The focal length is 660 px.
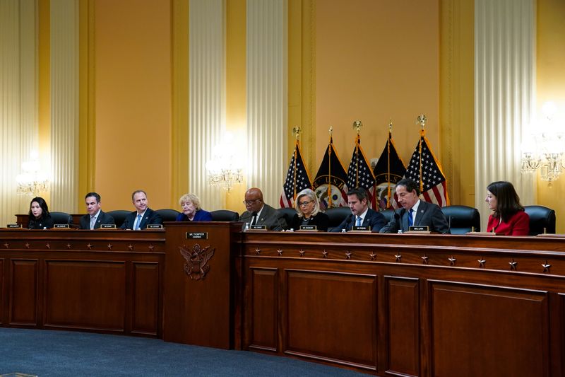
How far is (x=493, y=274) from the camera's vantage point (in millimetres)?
3512

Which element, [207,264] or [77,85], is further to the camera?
[77,85]

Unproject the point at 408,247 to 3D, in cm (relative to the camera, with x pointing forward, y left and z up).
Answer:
(412, -79, -37)

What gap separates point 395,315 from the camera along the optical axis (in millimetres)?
4156

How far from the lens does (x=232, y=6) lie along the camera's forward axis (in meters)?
9.62

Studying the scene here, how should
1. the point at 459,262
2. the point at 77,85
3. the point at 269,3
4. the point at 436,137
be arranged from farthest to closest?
the point at 77,85, the point at 269,3, the point at 436,137, the point at 459,262

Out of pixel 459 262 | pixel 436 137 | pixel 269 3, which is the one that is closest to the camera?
pixel 459 262

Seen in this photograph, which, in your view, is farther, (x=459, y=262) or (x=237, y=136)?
(x=237, y=136)

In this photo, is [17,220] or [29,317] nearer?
[29,317]

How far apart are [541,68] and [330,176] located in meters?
2.74

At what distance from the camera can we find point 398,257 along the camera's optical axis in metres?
4.18

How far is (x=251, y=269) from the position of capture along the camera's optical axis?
17.3 feet

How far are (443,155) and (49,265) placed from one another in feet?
14.9

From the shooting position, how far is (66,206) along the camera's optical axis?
1082 cm

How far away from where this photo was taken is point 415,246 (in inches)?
161

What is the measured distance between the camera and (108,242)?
6.11 meters

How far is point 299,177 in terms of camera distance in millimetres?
8492

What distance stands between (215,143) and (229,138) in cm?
34

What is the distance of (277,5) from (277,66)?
86 centimetres

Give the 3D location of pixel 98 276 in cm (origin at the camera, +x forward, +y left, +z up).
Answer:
(609, 170, -81)

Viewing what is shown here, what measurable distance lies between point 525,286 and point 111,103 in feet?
27.9

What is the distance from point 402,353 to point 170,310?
2245 millimetres

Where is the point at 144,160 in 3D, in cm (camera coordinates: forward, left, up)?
(1022, 214, 44)
